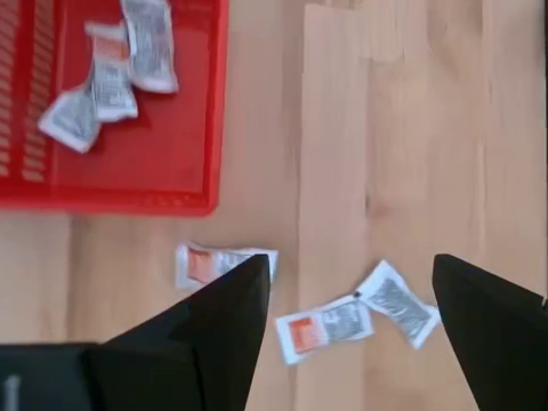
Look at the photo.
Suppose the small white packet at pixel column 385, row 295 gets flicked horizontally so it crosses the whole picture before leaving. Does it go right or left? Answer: left
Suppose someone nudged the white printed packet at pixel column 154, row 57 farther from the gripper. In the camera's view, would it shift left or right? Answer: left
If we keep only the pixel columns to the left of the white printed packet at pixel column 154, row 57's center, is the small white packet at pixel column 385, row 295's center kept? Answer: no
